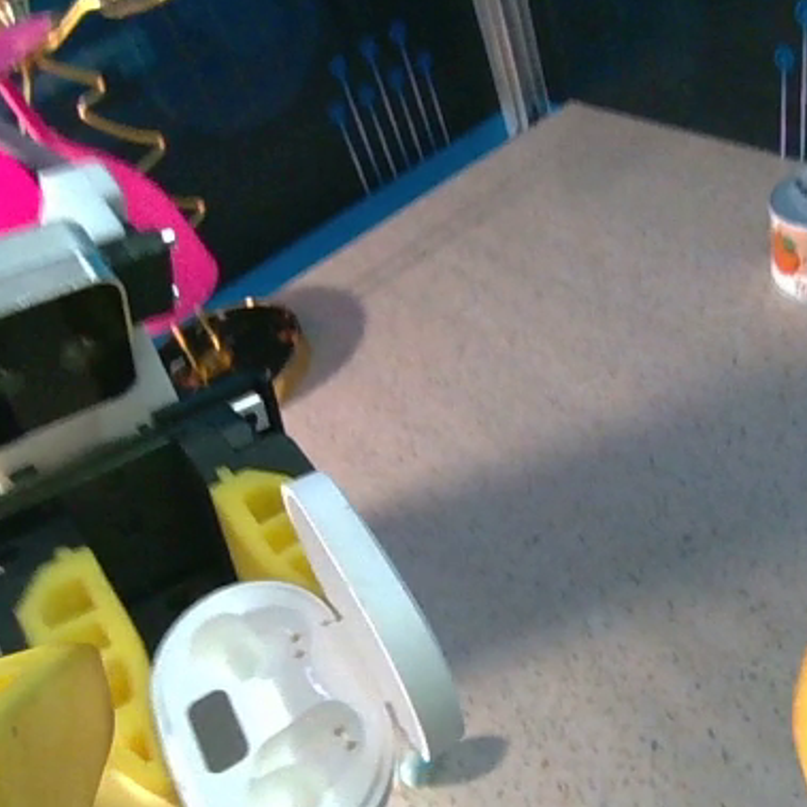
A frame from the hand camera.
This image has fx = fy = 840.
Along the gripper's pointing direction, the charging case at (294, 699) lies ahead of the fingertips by 0.05 metres.
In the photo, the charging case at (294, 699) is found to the left of the gripper.
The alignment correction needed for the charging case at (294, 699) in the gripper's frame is 0.03 metres to the left and 0.05 metres down.
